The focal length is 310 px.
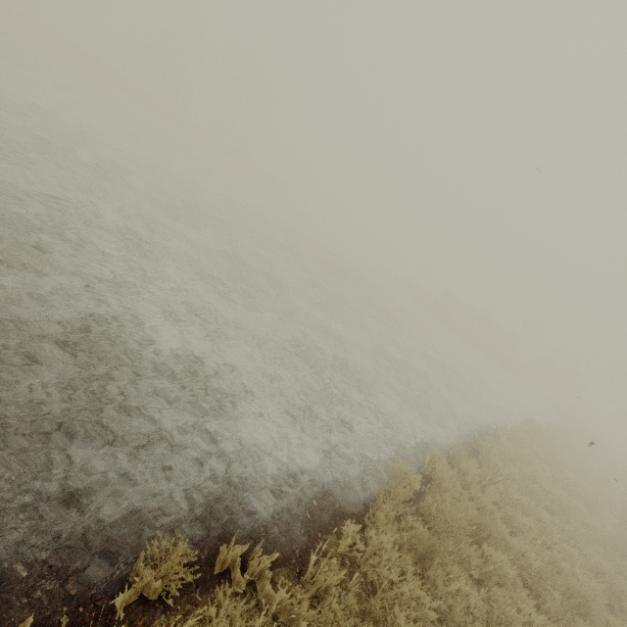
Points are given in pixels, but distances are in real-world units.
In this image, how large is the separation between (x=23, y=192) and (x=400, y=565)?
35.2 ft

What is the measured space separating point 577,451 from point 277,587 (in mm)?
19781

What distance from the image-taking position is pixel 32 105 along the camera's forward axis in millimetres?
13594

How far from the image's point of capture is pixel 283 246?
61.3 ft

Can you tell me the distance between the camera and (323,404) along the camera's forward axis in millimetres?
7422

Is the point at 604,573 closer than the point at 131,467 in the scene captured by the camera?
No

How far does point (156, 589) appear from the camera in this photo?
9.26 feet

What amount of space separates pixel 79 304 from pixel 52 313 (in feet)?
1.80

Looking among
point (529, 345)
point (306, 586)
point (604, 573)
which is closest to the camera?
point (306, 586)

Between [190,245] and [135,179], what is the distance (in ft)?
16.9

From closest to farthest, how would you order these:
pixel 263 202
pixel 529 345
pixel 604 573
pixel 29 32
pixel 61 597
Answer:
pixel 61 597 < pixel 604 573 < pixel 263 202 < pixel 29 32 < pixel 529 345

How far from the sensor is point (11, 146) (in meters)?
9.00

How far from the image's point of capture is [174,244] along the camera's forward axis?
32.9ft

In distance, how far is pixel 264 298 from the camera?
1062 centimetres

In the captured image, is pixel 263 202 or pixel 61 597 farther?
pixel 263 202

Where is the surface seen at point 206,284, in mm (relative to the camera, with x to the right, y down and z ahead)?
(-3077, -829, 8992)

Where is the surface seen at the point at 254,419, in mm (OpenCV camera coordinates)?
(-1075, 1928, 5688)

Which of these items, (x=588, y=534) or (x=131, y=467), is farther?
(x=588, y=534)

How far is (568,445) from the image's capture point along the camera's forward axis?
51.1 ft

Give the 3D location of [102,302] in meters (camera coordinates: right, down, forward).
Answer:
(-3.97, -0.21, 5.90)

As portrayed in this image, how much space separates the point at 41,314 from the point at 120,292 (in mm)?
1657

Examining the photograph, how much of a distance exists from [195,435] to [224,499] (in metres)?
1.04

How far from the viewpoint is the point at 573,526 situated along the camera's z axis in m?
8.63
